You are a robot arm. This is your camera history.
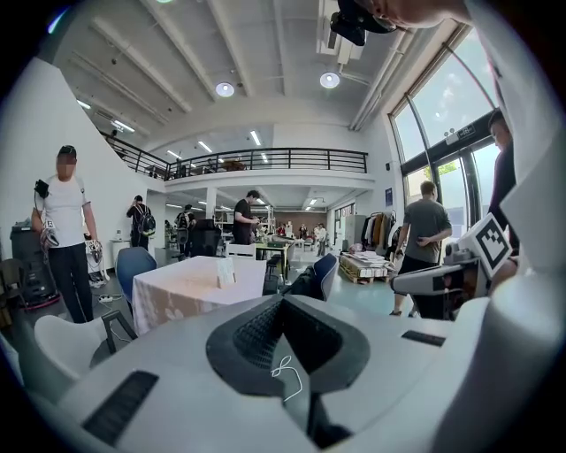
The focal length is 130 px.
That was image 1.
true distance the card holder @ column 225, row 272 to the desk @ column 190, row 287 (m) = 0.20
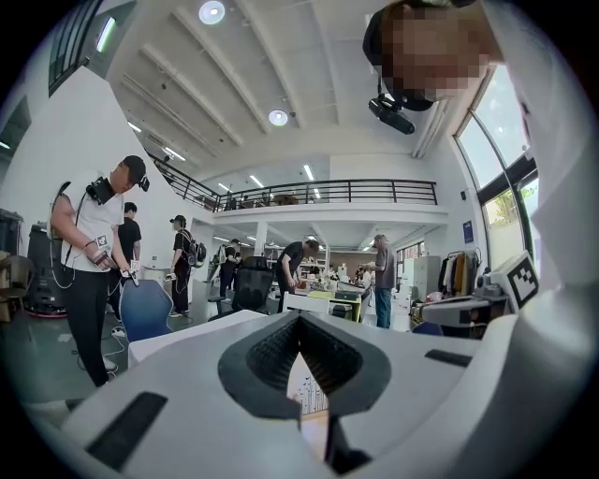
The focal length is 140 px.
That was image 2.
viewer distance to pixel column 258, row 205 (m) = 4.95
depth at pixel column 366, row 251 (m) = 6.40
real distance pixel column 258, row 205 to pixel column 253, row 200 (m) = 0.26
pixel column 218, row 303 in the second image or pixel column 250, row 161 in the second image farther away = pixel column 250, row 161 in the second image
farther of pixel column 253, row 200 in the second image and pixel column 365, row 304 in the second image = pixel column 253, row 200 in the second image
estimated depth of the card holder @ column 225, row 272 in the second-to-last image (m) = 0.64
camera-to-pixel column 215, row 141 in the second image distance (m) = 4.96
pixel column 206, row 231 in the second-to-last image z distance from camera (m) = 1.87
